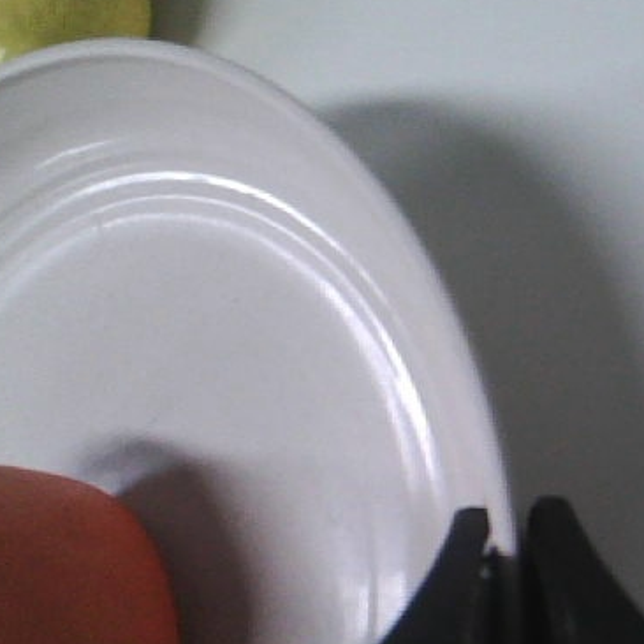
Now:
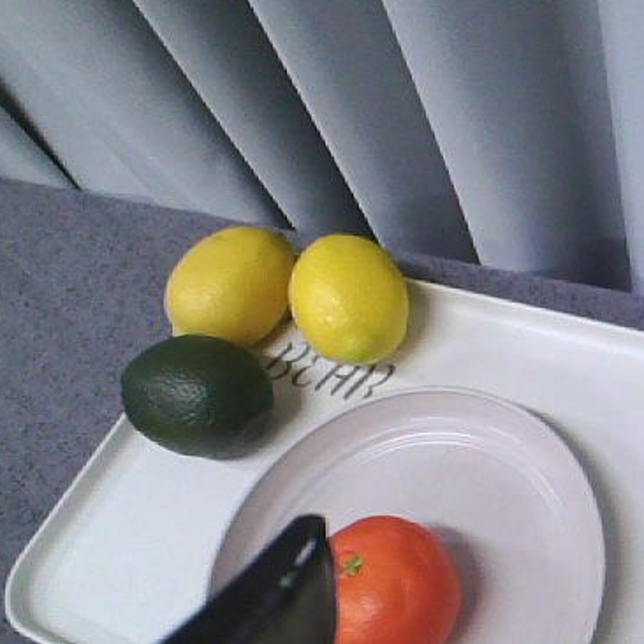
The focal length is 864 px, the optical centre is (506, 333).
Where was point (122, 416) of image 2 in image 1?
out of view
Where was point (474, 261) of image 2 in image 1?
out of view
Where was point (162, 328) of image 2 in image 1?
out of view
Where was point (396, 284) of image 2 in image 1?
out of view
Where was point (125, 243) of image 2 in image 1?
out of view
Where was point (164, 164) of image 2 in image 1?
out of view
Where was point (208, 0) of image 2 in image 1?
out of view
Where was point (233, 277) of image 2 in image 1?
out of view
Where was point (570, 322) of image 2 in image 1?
out of view
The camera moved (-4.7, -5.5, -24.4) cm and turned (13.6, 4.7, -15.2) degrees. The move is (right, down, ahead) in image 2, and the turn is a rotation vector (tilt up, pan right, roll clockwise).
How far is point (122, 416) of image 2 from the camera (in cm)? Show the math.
Match in image 1: out of view, so can't triangulate
Depth by eye ≈ 51.6 cm
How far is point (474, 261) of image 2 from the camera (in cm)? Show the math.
Match in image 1: out of view, so can't triangulate
Depth by eye ≈ 57.0 cm
